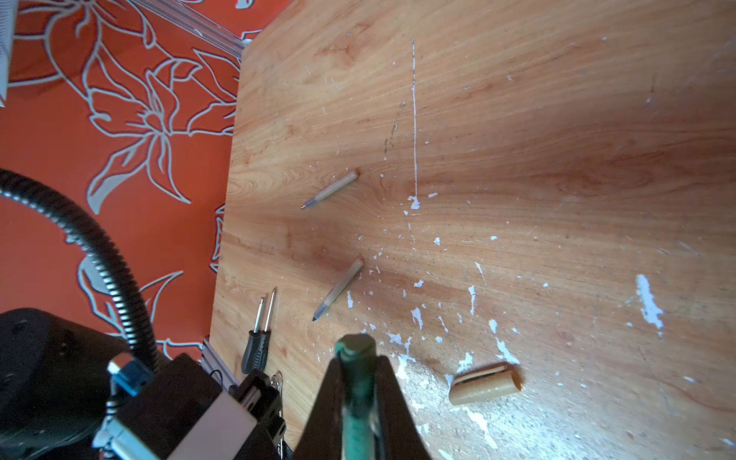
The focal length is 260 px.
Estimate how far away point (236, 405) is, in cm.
11.3
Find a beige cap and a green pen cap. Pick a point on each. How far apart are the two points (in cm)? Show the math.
Beige cap: pixel (484, 384), depth ≈ 20.1 cm
Green pen cap: pixel (355, 346), depth ≈ 8.7 cm
Offset in the image plane ≈ 12.7 cm
Depth offset = 20.1 − 8.7 = 11.4 cm
Distance = √(offset in the image plane² + depth offset²) = √(12.7² + 11.4²) = 17.1 cm
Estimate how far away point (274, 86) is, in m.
0.53
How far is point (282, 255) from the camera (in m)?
0.45
